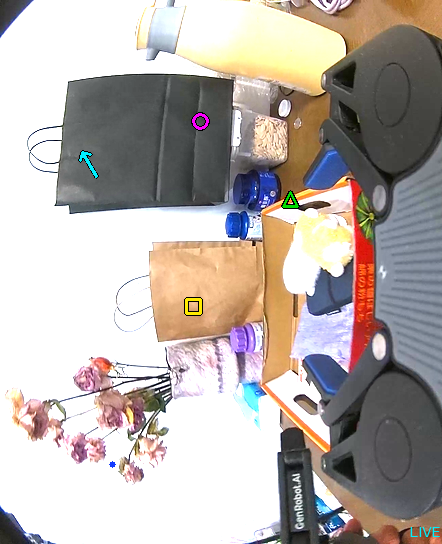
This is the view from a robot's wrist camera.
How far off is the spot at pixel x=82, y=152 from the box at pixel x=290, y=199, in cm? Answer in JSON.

{"answer_cm": 36.8}

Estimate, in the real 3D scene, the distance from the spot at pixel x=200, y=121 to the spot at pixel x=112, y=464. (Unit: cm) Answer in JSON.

{"answer_cm": 99.4}

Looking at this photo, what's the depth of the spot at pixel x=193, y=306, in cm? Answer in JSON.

{"answer_cm": 49.9}

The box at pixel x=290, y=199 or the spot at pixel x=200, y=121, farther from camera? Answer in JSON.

{"answer": "spot at pixel x=200, y=121"}

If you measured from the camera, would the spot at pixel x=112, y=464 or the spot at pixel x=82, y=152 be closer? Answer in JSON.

{"answer": "spot at pixel x=82, y=152"}

